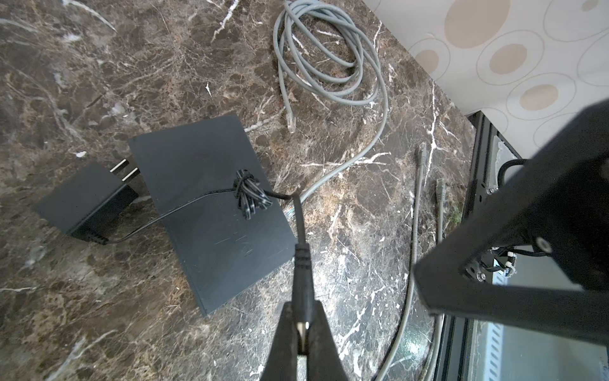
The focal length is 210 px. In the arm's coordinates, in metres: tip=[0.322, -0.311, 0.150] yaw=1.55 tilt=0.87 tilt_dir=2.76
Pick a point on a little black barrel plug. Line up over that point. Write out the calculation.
Little black barrel plug: at (303, 277)
Spot straight below the gripper: (246, 289)
Error right in the picture ≈ -0.006 m, ignoring height (the point only appears right of the landing spot because of the viewpoint)
Error up in the picture ≈ 0.015 m
Picture right, in the arm's axes = (cos(yaw), sin(yaw)) = (cos(1.55), sin(1.55)) = (0.021, 1.000)
Picture up, in the arm's axes = (-sin(yaw), cos(yaw)) = (-1.000, 0.021)
Move = error right * picture right + error up * picture up = -0.006 * (0.021, 1.000) + 0.015 * (-1.000, 0.021) = (-0.015, -0.006) m
New position = tip + move = (0.322, -0.311) + (-0.015, -0.006) = (0.307, -0.317) m
Length of the move = sqrt((-0.015)^2 + (-0.006)^2) = 0.016 m
Already lined up (within 0.02 m)? 0.016 < 0.02, so yes
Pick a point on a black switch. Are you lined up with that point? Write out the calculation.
Black switch: at (211, 214)
Spot straight below the gripper: (246, 289)
Error right in the picture ≈ -0.041 m
Error up in the picture ≈ 0.063 m
Picture right, in the arm's axes = (cos(yaw), sin(yaw)) = (cos(1.55), sin(1.55)) = (0.021, 1.000)
Picture up, in the arm's axes = (-sin(yaw), cos(yaw)) = (-1.000, 0.021)
Move = error right * picture right + error up * picture up = -0.041 * (0.021, 1.000) + 0.063 * (-1.000, 0.021) = (-0.064, -0.040) m
New position = tip + move = (0.322, -0.311) + (-0.064, -0.040) = (0.258, -0.351) m
Length of the move = sqrt((-0.064)^2 + (-0.040)^2) = 0.075 m
Lined up (within 0.02 m)? 0.075 >= 0.02, so no
